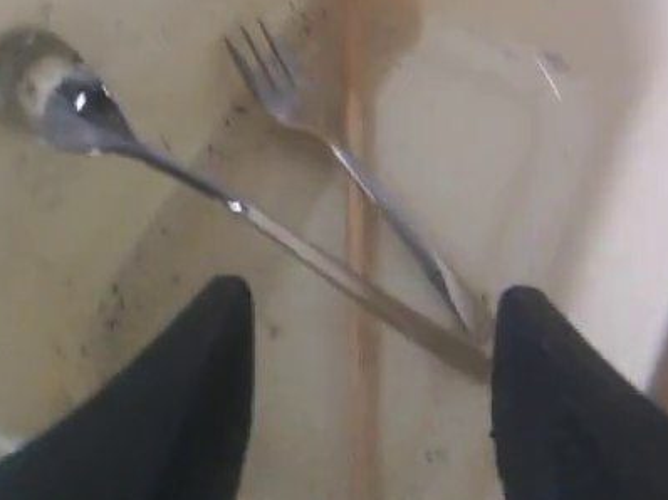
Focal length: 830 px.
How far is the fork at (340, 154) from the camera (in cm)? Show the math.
Actual size ≈ 15.8 cm
Edges: (245, 44), (487, 323)
Size in the image = sqrt((487 - 245)^2 + (323 - 44)^2) = 369 px
Distance from the camera = focal length * actual size / size in the image = 830 * 15.8 / 369 = 35.5 cm
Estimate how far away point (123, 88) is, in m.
0.293
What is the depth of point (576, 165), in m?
0.360
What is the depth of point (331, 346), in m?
0.321
